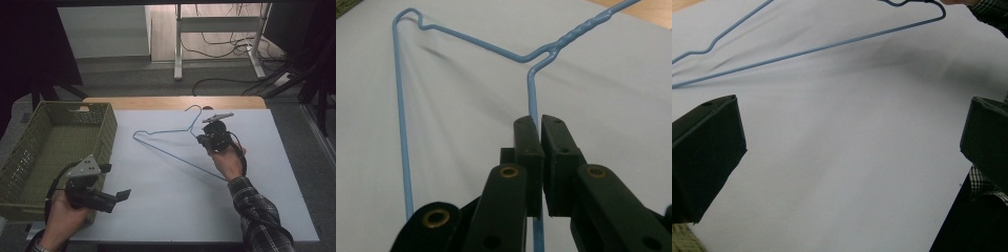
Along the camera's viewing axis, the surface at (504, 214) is 5.6 cm out.
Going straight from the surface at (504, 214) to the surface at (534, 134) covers 4.1 cm.
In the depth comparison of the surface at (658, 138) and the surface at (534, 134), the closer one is the surface at (534, 134).
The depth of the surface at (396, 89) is 23.1 cm.
